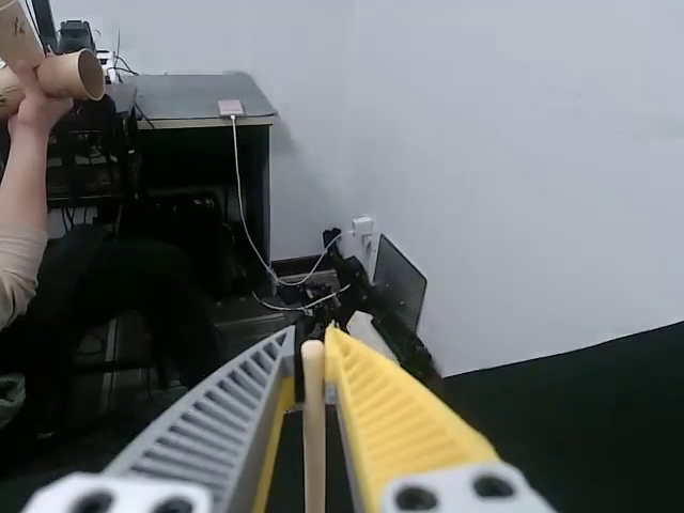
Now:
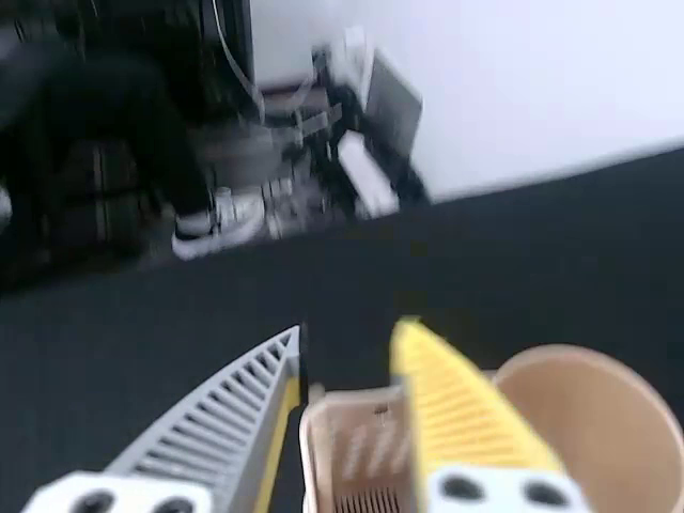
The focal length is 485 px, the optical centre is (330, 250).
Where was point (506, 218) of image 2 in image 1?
[514, 401]
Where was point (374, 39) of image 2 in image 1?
[380, 228]
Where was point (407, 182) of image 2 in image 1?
[415, 359]
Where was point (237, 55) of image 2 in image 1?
[255, 238]
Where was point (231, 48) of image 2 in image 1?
[251, 232]
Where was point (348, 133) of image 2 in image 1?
[357, 313]
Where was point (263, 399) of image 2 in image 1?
on the gripper
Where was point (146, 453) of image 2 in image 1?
on the gripper
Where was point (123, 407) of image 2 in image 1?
out of view
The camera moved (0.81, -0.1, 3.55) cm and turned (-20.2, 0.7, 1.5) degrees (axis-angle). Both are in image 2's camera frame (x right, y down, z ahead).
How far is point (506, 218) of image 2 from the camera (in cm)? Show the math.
In image 1: (514, 401)
Lens distortion: small
With the camera's turn undone = (514, 401) rotated by (20.2, -0.7, -1.5) degrees = (501, 221)
Parallax in x = 501 - 506 = -5 px, too small to triangulate
Estimated depth ≈ 53.1 cm
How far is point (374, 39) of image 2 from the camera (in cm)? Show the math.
In image 1: (380, 228)
Lens distortion: small
With the camera's turn undone = (380, 228) rotated by (20.2, -0.7, -1.5) degrees = (375, 45)
Parallax in y = 45 - 39 = 6 px, too small to triangulate
Estimated depth ≈ 141.8 cm
